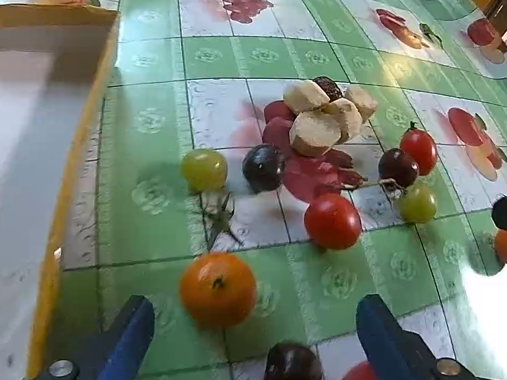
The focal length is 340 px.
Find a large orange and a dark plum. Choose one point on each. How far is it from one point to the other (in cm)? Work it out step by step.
Large orange: pixel (218, 289), depth ≈ 13.9 cm
Dark plum: pixel (293, 369), depth ≈ 13.7 cm
Gap across the image ≈ 5.0 cm
Depth gap = 13.9 - 13.7 = 0.2 cm
Total distance = sqrt(gap across the image^2 + depth gap^2) = sqrt(5.0^2 + 0.2^2) = 5.0 cm
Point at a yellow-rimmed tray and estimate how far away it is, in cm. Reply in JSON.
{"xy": [76, 160], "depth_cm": 14.5}
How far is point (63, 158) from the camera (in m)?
0.178
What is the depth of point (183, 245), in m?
0.176
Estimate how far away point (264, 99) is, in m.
0.239
